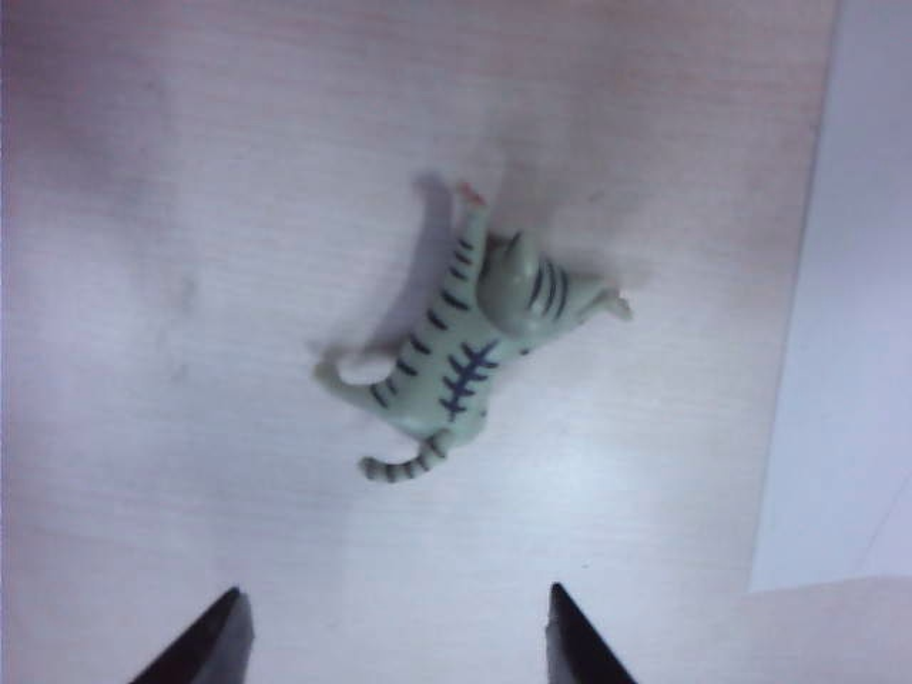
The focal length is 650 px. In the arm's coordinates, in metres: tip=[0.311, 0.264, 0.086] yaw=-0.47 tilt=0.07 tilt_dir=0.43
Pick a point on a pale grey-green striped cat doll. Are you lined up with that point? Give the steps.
Pale grey-green striped cat doll: pixel (505, 299)
Spot straight below the gripper: (414, 446)
Error right in the picture ~ 0.016 m
Error up in the picture ~ 0.030 m
Picture right, in the arm's axes = (cos(yaw), sin(yaw)) = (cos(-0.47), sin(-0.47)) = (0.892, -0.453)
Picture up, in the arm's axes = (-sin(yaw), cos(yaw)) = (0.453, 0.892)
Move = error right * picture right + error up * picture up = 0.016 * (0.892, -0.453) + 0.030 * (0.453, 0.892) = (0.028, 0.020) m
Target = tip + move = (0.311, 0.264) + (0.028, 0.020) = (0.339, 0.284) m
Distance to move = sqrt(0.028**2 + 0.020**2) = 0.034 m
Lined up (within 0.02 m)? 0.034 >= 0.02, so no
